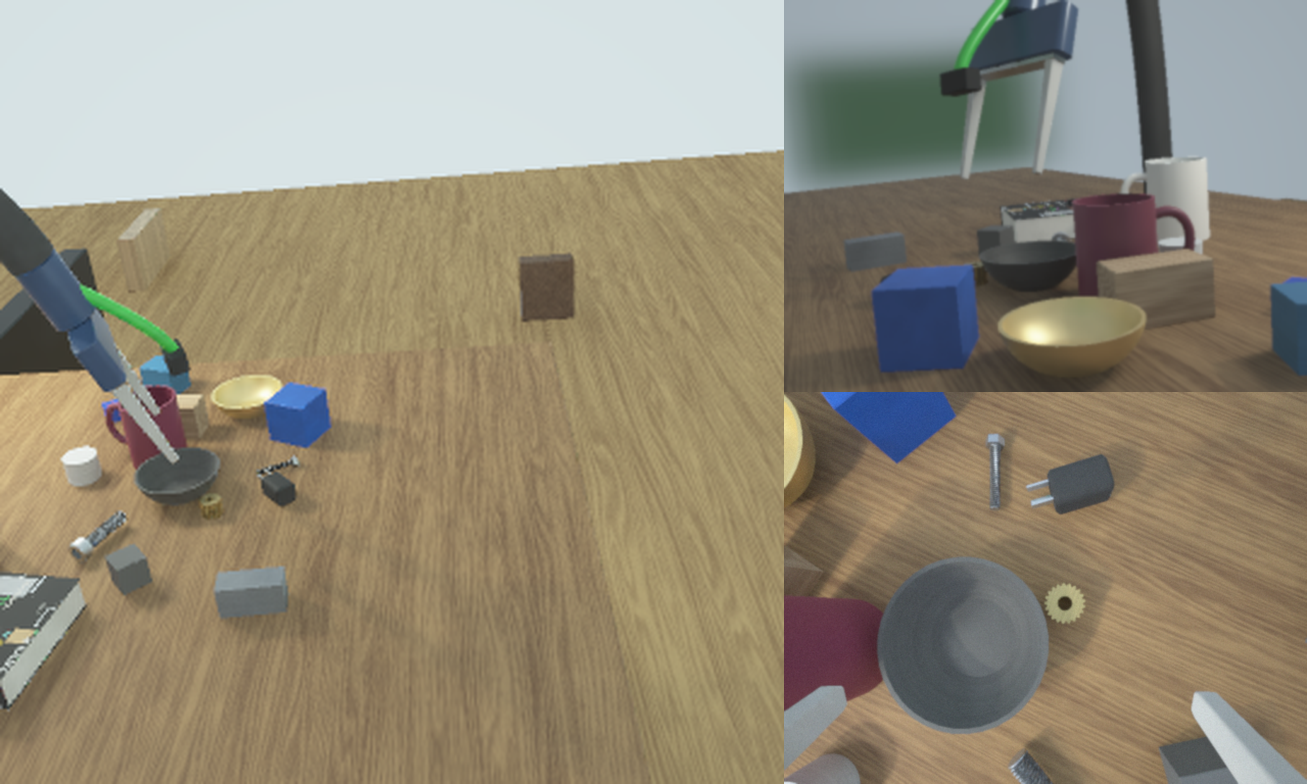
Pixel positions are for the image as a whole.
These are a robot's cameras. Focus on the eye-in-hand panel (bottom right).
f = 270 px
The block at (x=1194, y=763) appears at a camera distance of 15.8cm.
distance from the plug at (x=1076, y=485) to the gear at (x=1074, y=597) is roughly 7.3cm
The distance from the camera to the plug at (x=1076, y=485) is 17.3cm.
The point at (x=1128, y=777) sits 18.4cm from the camera.
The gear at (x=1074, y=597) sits 17.5cm from the camera.
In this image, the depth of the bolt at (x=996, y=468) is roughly 19.7cm.
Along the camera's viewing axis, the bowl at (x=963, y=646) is 19.4cm out.
